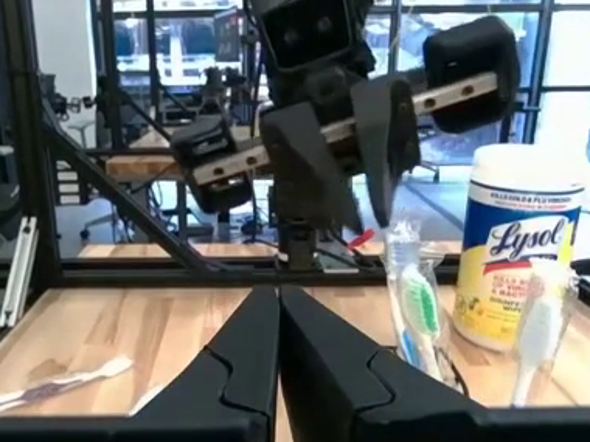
- camera range to the surface at (416, 126): 26 cm.
- camera range to the toothbrush located at (412, 300): 31 cm.
- camera range to the surface at (413, 272): 32 cm.
